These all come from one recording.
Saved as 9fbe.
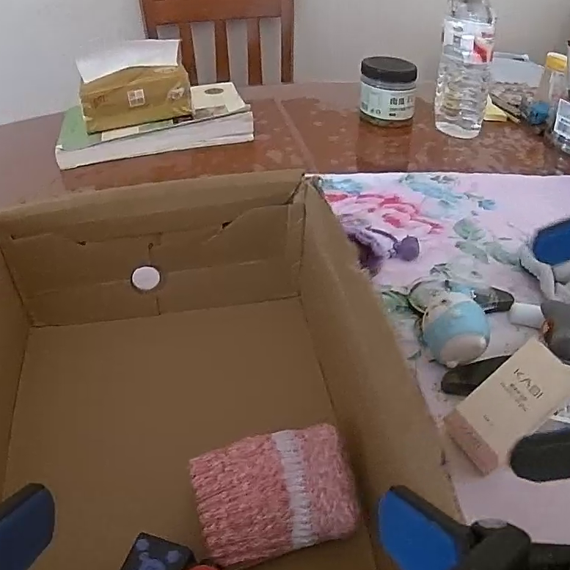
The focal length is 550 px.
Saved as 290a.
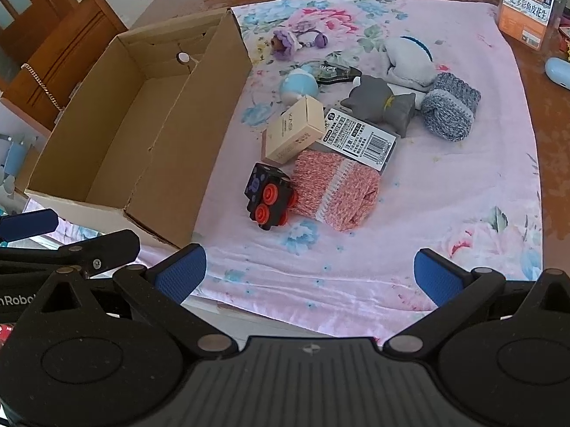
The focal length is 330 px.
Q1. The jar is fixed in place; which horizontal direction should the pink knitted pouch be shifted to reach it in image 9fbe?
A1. right

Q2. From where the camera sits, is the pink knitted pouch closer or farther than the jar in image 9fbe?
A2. closer

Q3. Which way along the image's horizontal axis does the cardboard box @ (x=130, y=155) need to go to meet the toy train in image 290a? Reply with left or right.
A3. right

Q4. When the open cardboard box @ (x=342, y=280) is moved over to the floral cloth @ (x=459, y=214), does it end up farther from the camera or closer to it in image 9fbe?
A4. farther

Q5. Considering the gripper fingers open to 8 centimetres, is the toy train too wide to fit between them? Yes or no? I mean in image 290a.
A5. No

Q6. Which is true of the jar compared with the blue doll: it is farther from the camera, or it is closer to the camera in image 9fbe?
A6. farther

